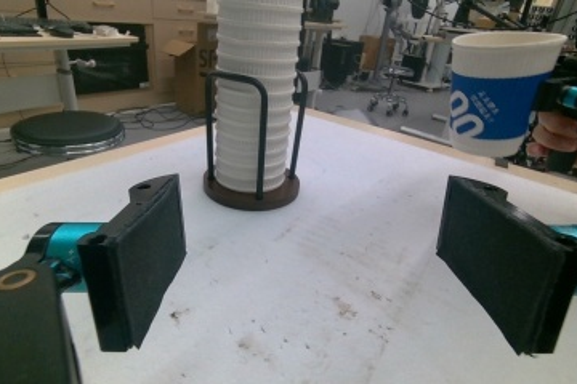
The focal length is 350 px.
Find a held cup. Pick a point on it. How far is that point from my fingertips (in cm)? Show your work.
Where the fingertips would meet: at (310, 214), depth ≈ 11.4 cm
Held cup: at (502, 88), depth ≈ 26.3 cm
Ahead = object depth - fingertip depth = 26.3 - 11.4 = 14.9 cm
Right of the fingertips ≈ 15.9 cm
Down from the fingertips ≈ -8.6 cm
Total distance = sqrt(ahead^2 + right^2 + down^2) = sqrt(14.9^2 + 15.9^2 + (-8.6)^2) = 23.4 cm
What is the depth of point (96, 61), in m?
2.36
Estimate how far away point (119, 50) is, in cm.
245.2
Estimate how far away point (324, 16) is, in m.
3.30
